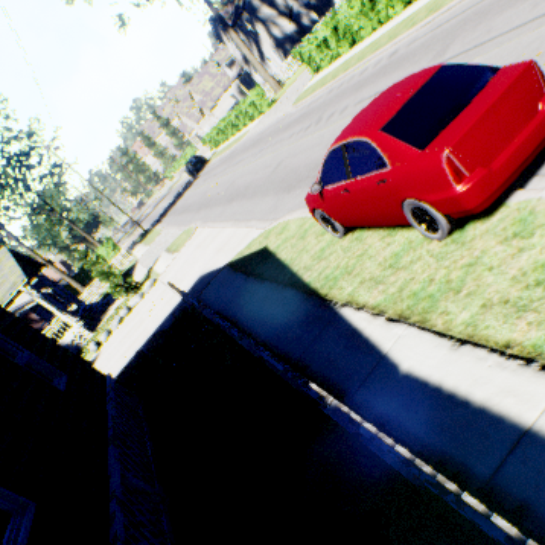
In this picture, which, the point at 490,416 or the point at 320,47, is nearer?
the point at 490,416

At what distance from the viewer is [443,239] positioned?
20.6ft

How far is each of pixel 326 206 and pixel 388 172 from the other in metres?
2.28

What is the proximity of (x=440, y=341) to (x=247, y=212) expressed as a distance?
14.4 metres

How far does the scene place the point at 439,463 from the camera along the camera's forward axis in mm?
3778

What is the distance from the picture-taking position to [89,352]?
25.5 metres

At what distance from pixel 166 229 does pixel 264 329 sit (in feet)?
105

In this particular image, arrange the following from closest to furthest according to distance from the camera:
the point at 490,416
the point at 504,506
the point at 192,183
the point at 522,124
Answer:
the point at 504,506 → the point at 490,416 → the point at 522,124 → the point at 192,183

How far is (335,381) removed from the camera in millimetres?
5914

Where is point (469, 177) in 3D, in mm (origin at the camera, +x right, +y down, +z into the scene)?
(2204, -1032, 5446)

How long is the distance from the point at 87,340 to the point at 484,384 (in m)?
28.5

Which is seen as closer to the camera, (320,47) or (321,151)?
(321,151)

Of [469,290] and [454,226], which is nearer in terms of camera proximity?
[469,290]

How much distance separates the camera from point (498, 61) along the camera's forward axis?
9.77m

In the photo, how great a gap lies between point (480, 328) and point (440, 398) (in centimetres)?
83

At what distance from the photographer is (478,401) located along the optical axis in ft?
13.0

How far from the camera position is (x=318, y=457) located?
524 cm

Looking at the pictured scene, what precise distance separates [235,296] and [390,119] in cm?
667

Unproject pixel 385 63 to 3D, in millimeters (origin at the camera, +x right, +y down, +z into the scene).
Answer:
(4138, -7279, 18419)

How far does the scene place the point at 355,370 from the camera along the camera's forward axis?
5.74 meters

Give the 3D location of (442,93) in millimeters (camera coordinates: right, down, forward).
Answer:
(2064, -2102, 6086)

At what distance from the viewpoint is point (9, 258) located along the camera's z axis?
30806mm

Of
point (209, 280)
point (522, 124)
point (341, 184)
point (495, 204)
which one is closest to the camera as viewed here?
point (522, 124)
